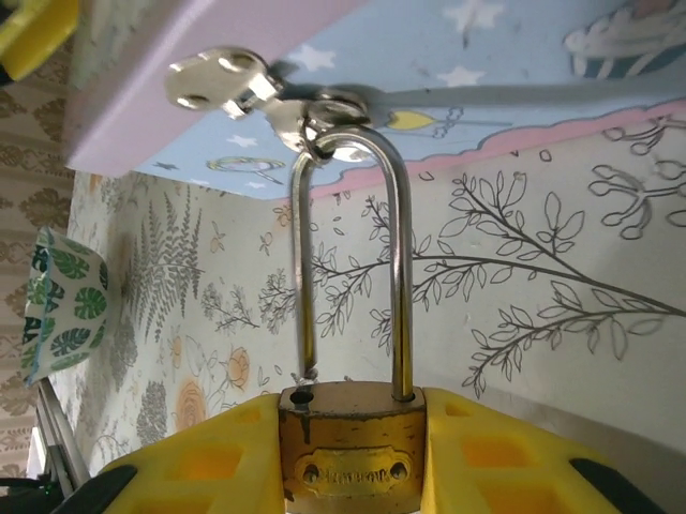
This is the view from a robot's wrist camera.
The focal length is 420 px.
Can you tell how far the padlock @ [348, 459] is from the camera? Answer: 7.8cm
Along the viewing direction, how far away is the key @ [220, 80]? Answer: 6.6cm
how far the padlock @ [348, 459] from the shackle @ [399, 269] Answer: 3.7cm
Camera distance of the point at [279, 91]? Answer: 7.1cm
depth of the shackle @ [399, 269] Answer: 7.9cm
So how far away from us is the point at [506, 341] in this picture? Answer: 9.2cm
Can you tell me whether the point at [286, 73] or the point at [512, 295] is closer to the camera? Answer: the point at [286, 73]
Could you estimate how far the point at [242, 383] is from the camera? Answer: 17.6cm
